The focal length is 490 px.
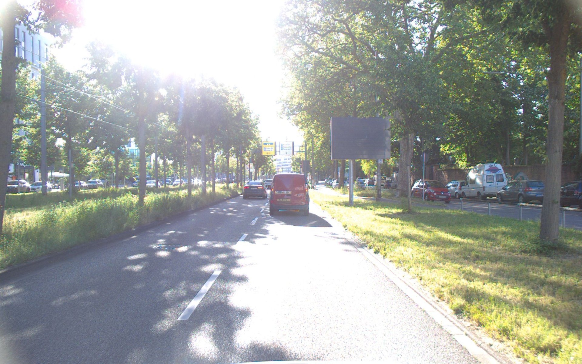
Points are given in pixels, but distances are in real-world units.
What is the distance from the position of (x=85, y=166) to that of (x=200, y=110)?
44.7 meters

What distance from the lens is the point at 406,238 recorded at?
39.7ft

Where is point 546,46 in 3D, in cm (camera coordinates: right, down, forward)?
(494, -250, 966)

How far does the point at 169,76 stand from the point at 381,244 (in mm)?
11808

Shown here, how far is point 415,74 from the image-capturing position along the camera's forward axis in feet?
65.4

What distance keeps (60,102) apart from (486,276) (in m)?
36.8

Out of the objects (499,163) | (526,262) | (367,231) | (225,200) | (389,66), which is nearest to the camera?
(526,262)

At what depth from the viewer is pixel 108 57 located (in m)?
17.9

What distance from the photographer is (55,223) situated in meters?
11.7

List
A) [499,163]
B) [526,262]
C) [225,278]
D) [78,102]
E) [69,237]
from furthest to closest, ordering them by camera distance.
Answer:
[78,102], [499,163], [69,237], [526,262], [225,278]

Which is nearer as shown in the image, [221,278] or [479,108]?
[221,278]

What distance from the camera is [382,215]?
18.9 meters

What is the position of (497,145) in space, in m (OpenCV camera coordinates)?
(17.69, -2.85, 43.00)

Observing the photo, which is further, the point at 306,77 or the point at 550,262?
the point at 306,77

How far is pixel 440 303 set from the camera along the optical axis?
242 inches

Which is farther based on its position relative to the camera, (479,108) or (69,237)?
(479,108)

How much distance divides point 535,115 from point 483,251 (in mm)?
33155

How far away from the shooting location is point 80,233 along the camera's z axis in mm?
11109

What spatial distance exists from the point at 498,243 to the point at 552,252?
2180 millimetres

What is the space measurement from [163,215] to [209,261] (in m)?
8.31

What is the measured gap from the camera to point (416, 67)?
19.2m

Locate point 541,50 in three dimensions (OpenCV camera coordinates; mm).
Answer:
(4918, -2454, 9799)

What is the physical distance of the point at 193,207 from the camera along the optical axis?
23018 millimetres
